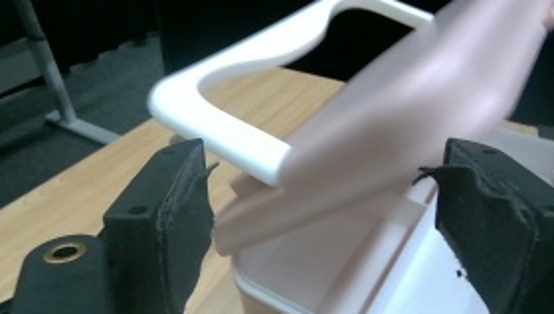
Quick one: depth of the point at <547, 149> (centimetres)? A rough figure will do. It's 30 centimetres away.
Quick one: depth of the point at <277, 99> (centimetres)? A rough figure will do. It's 65 centimetres away.
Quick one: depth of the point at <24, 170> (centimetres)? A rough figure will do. It's 164 centimetres away.
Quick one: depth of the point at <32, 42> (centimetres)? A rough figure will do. It's 164 centimetres away.
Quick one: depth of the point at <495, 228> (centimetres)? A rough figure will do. It's 8 centimetres away.
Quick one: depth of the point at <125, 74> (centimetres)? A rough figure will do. It's 232 centimetres away.
